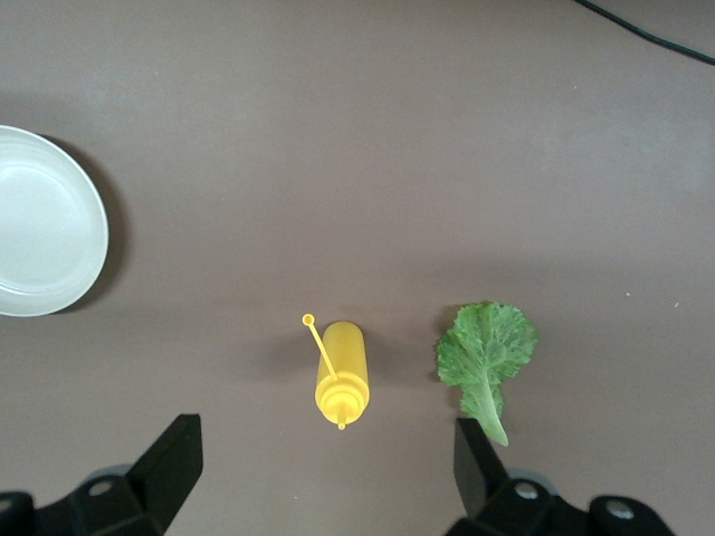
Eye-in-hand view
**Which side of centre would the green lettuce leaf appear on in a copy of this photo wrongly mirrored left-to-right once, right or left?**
left

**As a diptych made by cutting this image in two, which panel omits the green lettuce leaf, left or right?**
left

